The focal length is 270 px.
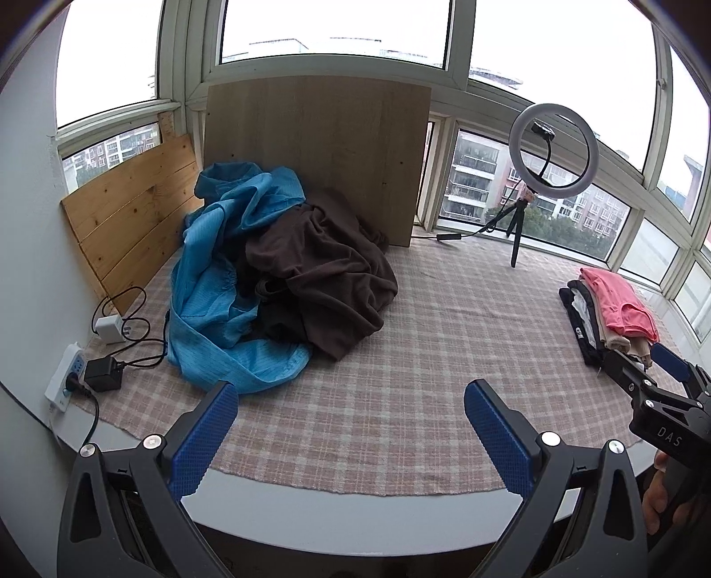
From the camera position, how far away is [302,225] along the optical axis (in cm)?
41.0

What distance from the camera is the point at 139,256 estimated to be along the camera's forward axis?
0.451m

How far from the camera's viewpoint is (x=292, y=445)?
11.53 inches

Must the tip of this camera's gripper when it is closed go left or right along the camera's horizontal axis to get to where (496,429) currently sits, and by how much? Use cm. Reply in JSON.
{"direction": "right", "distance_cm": 5.0}

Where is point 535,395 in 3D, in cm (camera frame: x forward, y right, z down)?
(35.7, 30.2, 15.4)

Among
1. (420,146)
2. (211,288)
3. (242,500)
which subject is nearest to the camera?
(242,500)

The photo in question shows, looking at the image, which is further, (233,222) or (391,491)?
(233,222)

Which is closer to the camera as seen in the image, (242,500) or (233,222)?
(242,500)

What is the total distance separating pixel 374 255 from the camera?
1.546 ft

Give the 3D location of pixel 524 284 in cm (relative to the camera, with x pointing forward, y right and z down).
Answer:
(58.5, 43.1, -4.2)

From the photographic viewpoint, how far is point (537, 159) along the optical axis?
1.844ft

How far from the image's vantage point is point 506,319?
1.585 ft

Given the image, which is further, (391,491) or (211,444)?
(391,491)

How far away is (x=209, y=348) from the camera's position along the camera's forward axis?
331 mm

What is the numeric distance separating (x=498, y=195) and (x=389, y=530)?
84.6 cm

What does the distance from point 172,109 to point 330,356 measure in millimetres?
723

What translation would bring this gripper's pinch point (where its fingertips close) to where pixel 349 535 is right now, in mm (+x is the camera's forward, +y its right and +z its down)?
(84, -1, 217)

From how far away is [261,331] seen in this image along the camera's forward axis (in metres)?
0.398

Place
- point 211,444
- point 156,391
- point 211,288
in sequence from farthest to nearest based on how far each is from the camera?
point 211,288
point 156,391
point 211,444

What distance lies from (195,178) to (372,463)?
0.783 meters

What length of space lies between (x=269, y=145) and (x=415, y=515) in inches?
28.50

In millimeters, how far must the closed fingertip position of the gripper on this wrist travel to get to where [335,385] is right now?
245

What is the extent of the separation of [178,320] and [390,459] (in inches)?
13.42

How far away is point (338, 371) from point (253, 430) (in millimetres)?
145

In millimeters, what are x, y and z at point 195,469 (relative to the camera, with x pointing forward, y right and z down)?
(65, -50, 54)

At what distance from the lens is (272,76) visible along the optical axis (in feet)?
1.514

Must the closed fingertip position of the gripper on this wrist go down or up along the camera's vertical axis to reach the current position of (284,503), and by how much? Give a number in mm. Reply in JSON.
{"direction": "down", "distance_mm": 189}
